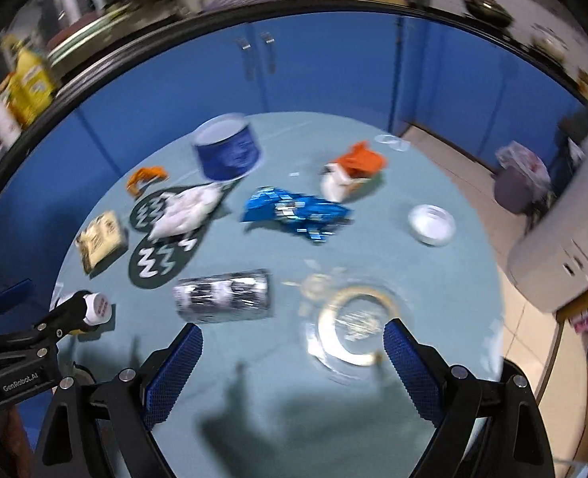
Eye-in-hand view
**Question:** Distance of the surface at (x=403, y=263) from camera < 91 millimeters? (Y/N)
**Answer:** N

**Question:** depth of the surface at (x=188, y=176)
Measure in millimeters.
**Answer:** 294 millimeters

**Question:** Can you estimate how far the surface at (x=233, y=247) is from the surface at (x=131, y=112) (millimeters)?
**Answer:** 354 millimeters

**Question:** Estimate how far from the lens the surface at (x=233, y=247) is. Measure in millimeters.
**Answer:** 221 millimeters

